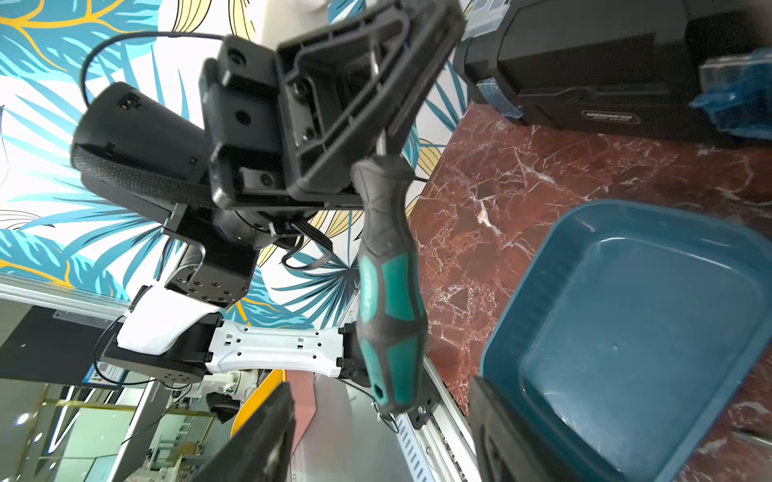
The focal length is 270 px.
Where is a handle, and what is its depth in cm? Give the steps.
Position in the image: (389, 293)
Endpoints: (359, 285), (418, 283)
Span in pixels = sqrt((418 - 359)^2 + (285 - 283)^2) = 59 px
Physical span ≈ 2.3 cm
Distance = focal length * physical span / span in pixels = 270 * 2.3 / 59 = 10.5 cm
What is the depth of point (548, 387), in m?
0.315
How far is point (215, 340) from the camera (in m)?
0.397
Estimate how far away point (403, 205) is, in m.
0.109
